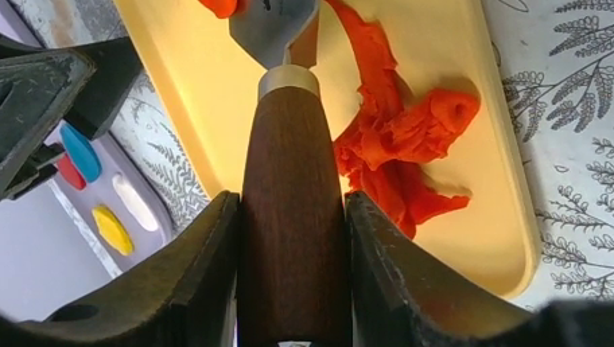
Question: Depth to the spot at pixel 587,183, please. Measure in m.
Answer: ~0.187 metres

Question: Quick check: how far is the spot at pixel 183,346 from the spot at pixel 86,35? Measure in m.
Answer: ~0.392 metres

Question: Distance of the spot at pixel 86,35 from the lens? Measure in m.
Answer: ~0.412 metres

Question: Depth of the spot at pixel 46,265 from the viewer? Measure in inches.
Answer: ~33.5 inches

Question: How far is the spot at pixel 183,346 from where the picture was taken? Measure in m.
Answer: ~0.068 metres

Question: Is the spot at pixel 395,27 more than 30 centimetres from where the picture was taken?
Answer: no

